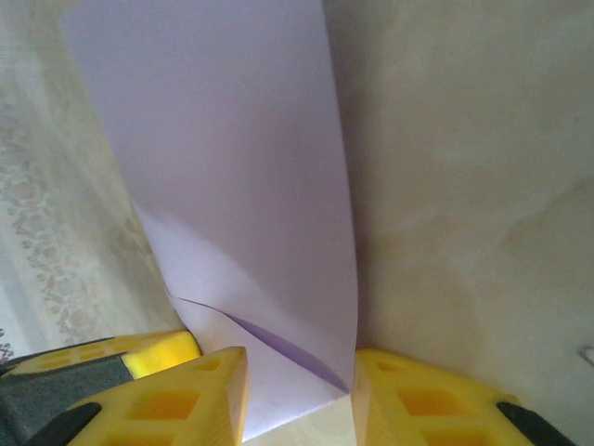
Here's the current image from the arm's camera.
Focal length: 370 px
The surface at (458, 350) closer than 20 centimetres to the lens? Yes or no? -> Yes
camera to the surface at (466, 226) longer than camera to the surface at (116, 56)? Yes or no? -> No
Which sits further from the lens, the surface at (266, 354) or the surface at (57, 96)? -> The surface at (57, 96)
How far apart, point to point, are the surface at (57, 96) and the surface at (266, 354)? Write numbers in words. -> Seventeen centimetres
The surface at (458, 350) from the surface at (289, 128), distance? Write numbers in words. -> Six centimetres
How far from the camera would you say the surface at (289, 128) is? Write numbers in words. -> Eight centimetres
